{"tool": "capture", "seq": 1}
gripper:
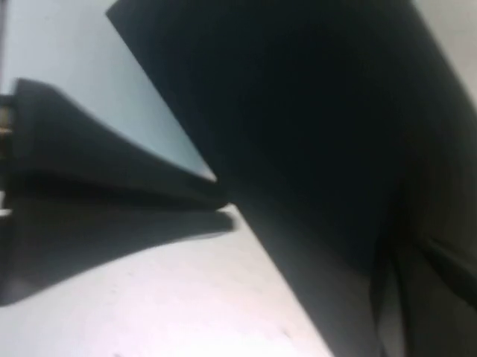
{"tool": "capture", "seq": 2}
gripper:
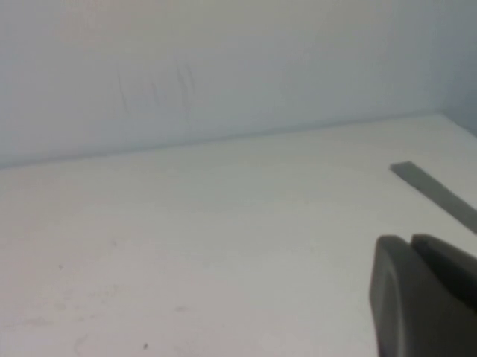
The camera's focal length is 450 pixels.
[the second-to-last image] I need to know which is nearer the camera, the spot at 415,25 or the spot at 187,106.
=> the spot at 415,25
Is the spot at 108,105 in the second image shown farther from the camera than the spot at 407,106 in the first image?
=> yes
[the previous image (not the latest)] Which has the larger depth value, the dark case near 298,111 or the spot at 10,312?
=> the spot at 10,312
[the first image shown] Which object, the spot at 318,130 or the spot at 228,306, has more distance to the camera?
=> the spot at 228,306
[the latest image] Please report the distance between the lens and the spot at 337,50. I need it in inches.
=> 28.3 inches
